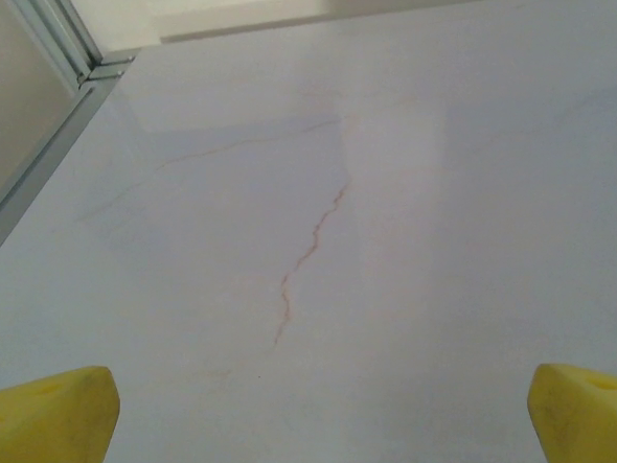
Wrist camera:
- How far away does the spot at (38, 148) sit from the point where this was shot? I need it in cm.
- It's about 35.9 cm away.
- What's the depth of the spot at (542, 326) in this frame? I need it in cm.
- Approximately 15.8 cm.
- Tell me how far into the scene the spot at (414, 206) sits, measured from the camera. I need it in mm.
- I'd say 210 mm.
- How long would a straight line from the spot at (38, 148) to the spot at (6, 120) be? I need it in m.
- It comes to 0.053 m.
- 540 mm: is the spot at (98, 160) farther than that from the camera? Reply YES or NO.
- NO.
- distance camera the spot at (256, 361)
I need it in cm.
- Depth: 17.0 cm.
